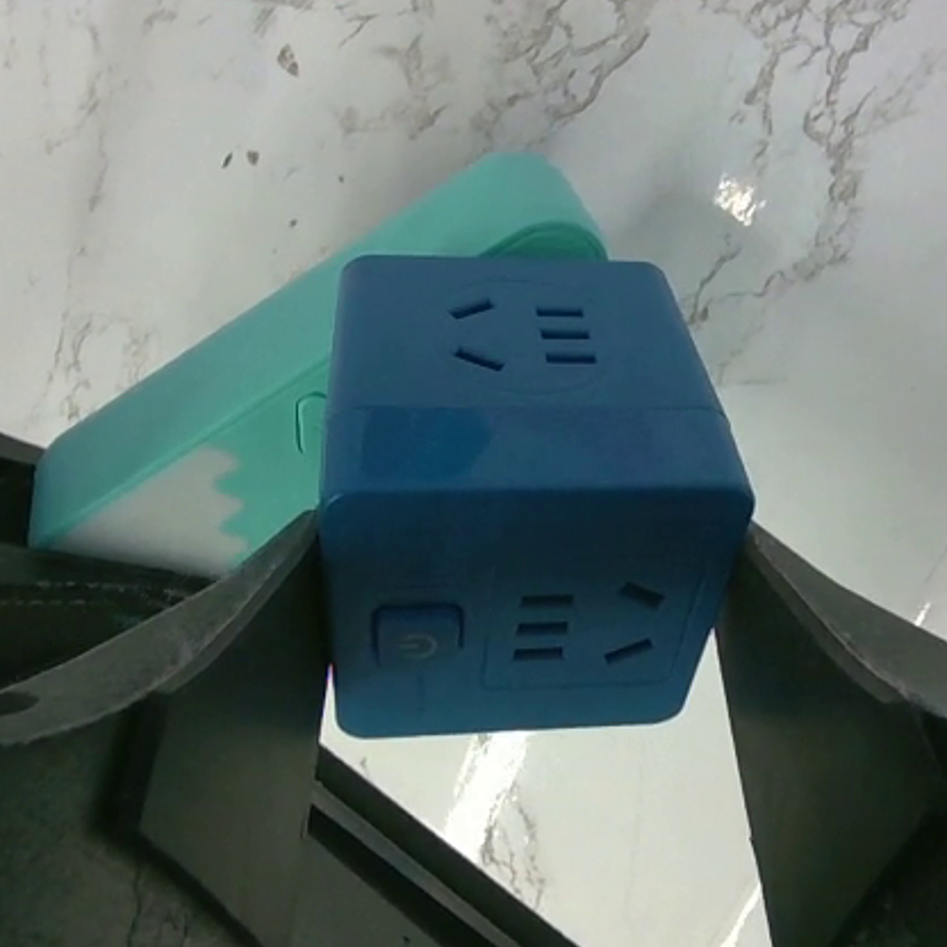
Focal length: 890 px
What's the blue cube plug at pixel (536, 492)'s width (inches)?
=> Best guess: 2.2in.
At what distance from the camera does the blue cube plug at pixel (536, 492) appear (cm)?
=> About 11.5cm from the camera.
